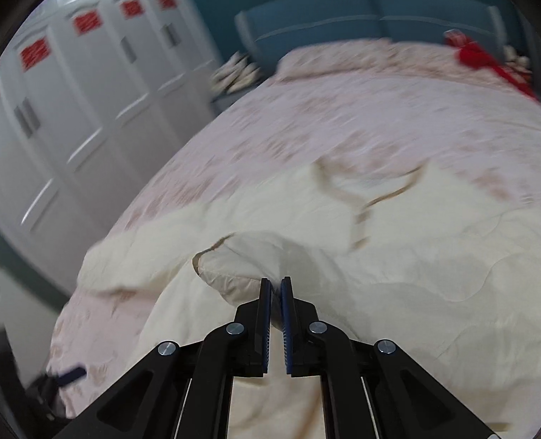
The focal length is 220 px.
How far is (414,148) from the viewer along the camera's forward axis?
34.8 cm

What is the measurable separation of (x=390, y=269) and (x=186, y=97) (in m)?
1.742

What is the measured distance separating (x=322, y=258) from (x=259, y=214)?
0.125m

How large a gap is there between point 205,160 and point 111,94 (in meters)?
0.989

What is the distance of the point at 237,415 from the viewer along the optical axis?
0.143 meters

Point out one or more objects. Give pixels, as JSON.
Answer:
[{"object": "sleeve", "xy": [232, 266]}, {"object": "teal headboard", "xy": [345, 22]}]

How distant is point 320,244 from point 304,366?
8.07 inches

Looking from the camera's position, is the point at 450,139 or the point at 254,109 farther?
the point at 254,109

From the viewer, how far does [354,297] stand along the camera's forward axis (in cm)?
19.3

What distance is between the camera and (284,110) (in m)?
0.695

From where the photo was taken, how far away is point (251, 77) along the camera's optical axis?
55.37 inches

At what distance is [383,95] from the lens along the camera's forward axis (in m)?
0.565

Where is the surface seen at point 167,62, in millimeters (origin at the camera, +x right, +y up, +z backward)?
(-753, 1157, -1182)

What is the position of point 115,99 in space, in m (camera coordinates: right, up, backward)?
(-0.920, 0.726, -0.925)

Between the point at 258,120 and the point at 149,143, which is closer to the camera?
the point at 258,120

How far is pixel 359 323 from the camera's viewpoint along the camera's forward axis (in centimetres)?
17.3

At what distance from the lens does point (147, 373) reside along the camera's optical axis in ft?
0.152

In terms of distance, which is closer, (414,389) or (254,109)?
(414,389)
